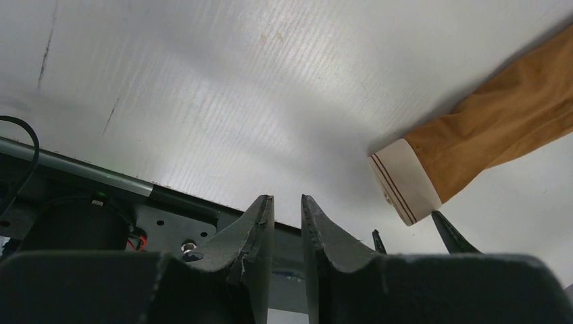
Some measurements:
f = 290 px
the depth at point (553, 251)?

49.3 centimeters.

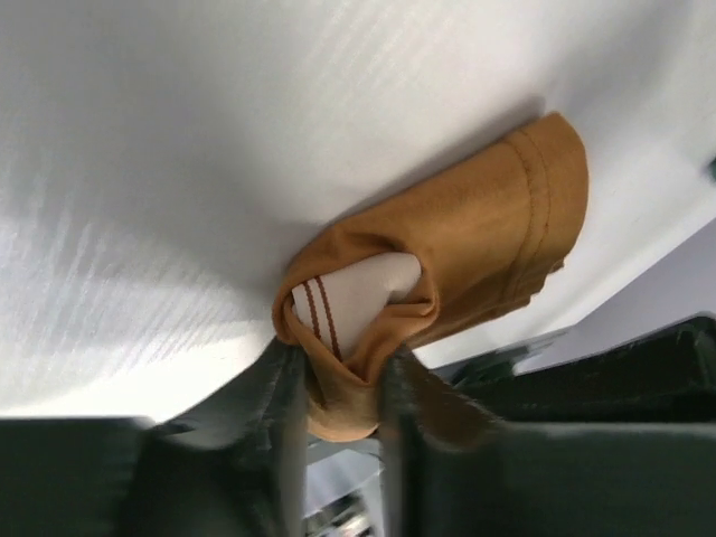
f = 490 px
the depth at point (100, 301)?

10.2 centimeters.

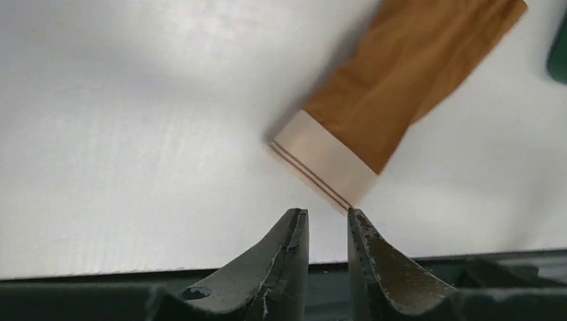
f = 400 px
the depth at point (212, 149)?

26.6 centimeters.

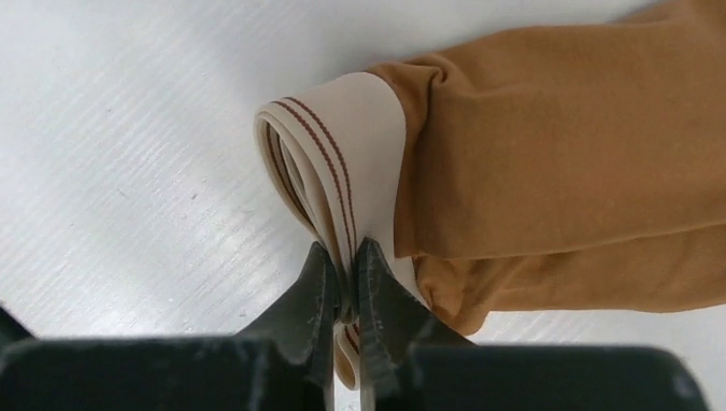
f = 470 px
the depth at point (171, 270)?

16.7 centimeters.

